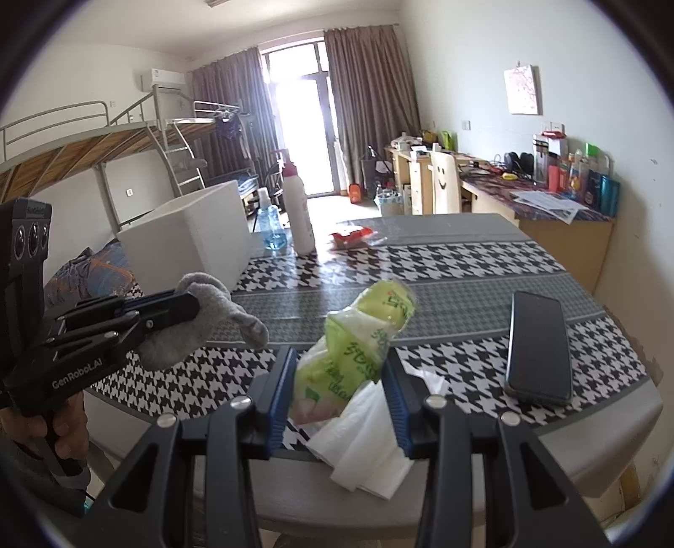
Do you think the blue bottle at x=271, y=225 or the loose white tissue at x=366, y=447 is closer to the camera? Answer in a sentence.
The loose white tissue is nearer.
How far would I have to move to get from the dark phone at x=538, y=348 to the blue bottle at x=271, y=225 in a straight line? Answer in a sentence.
It comes to 498 millimeters.
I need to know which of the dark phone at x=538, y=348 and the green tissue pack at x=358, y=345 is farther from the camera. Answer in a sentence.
The dark phone is further.
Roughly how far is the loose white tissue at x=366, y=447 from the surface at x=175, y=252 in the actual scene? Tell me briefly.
Best guess: 341 millimeters.
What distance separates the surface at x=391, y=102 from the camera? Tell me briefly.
Looks like 2985 millimeters.
